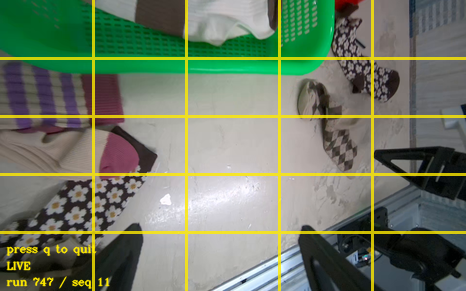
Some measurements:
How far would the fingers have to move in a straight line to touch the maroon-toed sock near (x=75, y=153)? roughly 7.9 in
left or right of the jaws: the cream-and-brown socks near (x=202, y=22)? left
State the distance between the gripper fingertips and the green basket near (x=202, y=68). roughly 5.5 in
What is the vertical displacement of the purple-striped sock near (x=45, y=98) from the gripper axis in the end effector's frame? 1.8 in up
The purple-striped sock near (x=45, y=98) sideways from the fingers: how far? 8.1 in left
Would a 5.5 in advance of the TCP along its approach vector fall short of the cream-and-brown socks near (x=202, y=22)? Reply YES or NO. YES
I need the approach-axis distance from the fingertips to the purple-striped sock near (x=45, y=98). roughly 4.9 in
